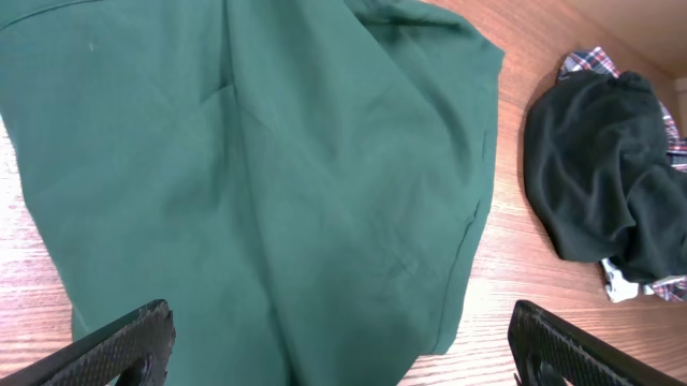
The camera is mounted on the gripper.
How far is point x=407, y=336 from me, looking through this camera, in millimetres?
321 millimetres.

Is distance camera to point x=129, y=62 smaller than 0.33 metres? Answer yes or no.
Yes.

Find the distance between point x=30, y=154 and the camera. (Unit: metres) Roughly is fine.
I'd estimate 0.19 metres.

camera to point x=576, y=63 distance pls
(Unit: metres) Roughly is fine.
It's roughly 0.54 metres from the lens.

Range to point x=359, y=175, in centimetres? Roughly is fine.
About 31 centimetres from the camera.

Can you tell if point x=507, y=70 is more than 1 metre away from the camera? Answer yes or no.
No.

